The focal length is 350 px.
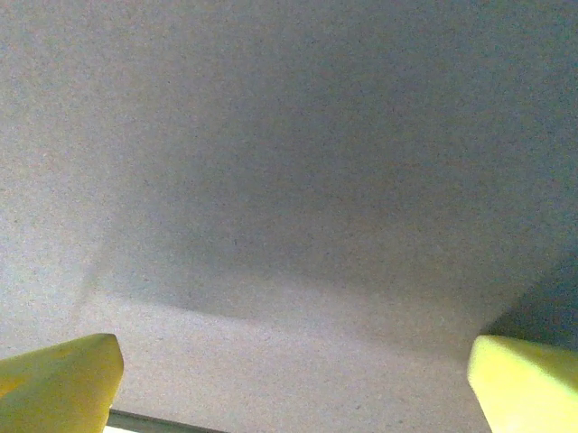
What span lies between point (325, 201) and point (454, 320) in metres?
0.045

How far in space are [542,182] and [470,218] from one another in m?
0.015

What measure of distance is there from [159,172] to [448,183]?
0.068 meters

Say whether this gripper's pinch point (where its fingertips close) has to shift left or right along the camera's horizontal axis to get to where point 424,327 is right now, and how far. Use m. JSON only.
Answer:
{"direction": "right", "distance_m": 0.033}

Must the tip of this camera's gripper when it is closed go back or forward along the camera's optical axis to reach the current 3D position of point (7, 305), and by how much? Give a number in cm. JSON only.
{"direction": "forward", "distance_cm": 2.6}

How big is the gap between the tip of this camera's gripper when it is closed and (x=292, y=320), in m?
0.008

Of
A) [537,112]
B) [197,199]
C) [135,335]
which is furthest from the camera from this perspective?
[135,335]

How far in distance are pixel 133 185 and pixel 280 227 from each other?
0.132ft

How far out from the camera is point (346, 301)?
92 millimetres

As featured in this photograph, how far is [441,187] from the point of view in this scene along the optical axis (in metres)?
0.077

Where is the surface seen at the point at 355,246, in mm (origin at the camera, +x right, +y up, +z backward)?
(16, -6, -86)

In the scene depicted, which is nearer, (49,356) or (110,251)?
(49,356)

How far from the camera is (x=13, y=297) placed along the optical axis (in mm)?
117

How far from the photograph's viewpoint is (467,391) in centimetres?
9.6

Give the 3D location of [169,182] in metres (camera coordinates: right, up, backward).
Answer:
(-0.031, 0.010, -0.089)

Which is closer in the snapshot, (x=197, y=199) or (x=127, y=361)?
(x=197, y=199)

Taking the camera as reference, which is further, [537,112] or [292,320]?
[292,320]

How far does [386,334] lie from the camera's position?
93mm

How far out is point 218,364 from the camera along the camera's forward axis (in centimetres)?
10.9

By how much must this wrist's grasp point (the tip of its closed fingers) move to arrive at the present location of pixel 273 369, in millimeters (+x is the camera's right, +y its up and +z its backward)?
(-7, -10, -13)

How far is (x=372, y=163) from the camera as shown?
0.255ft

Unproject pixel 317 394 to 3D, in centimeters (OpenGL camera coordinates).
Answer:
(0.8, -5.3, -10.6)

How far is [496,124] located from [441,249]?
0.096ft

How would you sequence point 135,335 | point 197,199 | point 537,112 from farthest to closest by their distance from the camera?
point 135,335 → point 197,199 → point 537,112

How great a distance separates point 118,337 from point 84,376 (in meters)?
0.037

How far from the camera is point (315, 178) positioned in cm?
8.1

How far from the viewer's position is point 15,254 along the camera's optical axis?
109 millimetres
